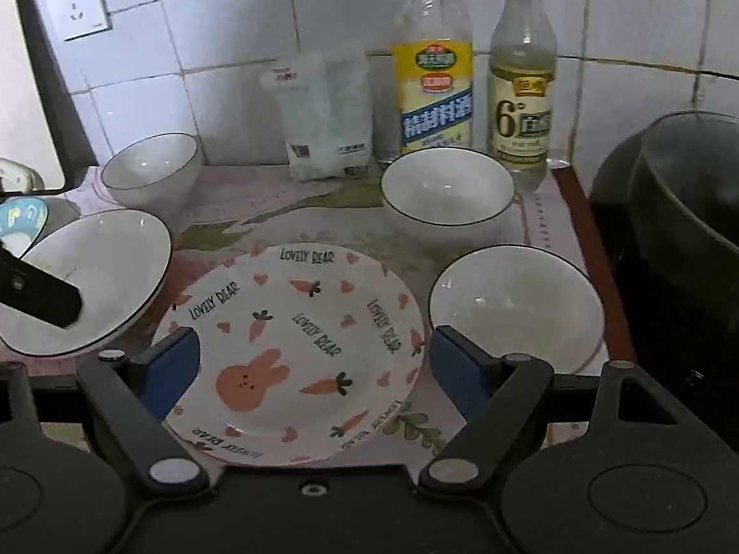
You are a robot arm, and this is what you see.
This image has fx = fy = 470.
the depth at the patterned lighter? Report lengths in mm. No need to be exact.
Not in view

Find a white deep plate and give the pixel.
(x=92, y=278)

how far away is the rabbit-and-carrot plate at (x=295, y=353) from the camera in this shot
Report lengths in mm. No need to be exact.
346

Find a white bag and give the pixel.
(x=326, y=118)

